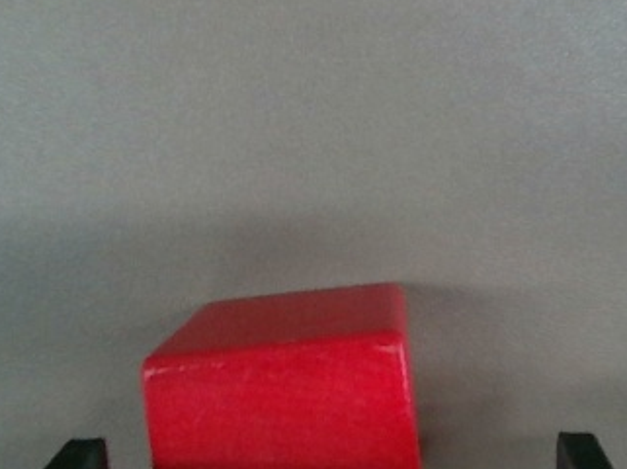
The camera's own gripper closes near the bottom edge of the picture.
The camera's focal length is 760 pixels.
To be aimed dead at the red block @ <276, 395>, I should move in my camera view up.
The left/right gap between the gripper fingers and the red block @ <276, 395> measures 10 millimeters left.
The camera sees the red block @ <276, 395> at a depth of 140 millimeters.
